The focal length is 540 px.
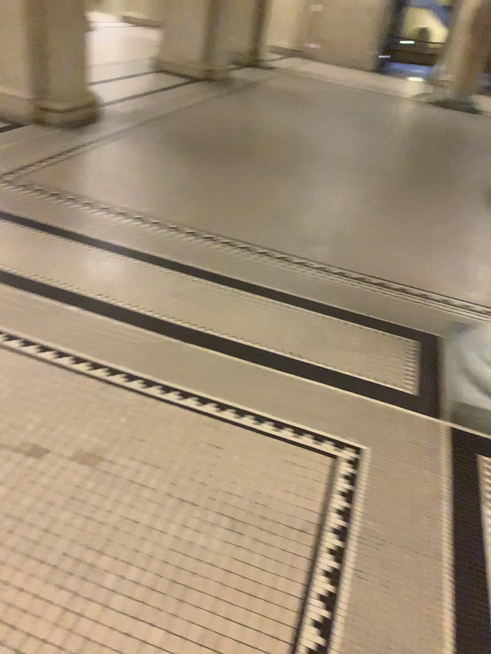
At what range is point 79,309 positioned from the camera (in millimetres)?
2584

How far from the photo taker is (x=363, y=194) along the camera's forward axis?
15.8 feet

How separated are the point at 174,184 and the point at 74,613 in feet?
11.1

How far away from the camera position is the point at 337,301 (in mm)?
3031

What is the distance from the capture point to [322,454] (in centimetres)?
200

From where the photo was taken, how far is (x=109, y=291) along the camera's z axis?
2760 mm

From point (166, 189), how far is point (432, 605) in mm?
3351

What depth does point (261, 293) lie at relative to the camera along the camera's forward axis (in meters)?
2.97

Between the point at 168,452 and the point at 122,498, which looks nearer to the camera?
the point at 122,498

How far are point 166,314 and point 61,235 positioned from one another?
1.03 metres

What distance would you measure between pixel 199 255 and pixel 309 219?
115cm

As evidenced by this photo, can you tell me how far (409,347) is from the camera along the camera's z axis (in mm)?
2738

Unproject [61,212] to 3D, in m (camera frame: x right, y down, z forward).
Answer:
(-1.19, -0.70, 3.52)

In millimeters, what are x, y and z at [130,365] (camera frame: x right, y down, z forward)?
(-479, 190, 2279)

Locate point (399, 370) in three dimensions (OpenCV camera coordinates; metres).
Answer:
(0.72, 0.24, 2.54)

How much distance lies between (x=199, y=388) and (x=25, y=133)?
386 centimetres

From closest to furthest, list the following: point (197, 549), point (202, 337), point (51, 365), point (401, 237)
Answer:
point (197, 549) < point (51, 365) < point (202, 337) < point (401, 237)

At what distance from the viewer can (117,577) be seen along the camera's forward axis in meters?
1.48

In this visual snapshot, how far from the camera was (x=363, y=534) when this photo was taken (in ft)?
5.67

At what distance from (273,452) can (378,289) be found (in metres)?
1.60

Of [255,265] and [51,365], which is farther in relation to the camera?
[255,265]

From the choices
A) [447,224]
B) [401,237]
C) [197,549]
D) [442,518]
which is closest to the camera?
[197,549]

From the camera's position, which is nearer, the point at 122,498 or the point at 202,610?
the point at 202,610
